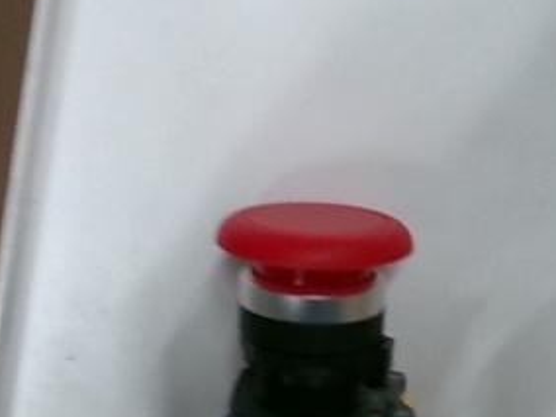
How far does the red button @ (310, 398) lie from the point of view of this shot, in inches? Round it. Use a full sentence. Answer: The red button @ (310, 398) is at a depth of 6 inches.
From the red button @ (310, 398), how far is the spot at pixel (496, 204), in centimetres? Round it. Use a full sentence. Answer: As the crow flies, the red button @ (310, 398) to the spot at pixel (496, 204) is 6 centimetres.
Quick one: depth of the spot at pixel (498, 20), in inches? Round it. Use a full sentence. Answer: The range from the camera to the spot at pixel (498, 20) is 6 inches.
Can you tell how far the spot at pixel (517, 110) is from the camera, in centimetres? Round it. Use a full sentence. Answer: Looking through the camera, the spot at pixel (517, 110) is about 16 centimetres away.
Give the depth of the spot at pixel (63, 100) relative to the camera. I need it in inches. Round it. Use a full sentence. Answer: Relative to the camera, the spot at pixel (63, 100) sits at a depth of 7 inches.
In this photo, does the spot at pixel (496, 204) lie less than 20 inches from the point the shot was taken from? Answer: yep
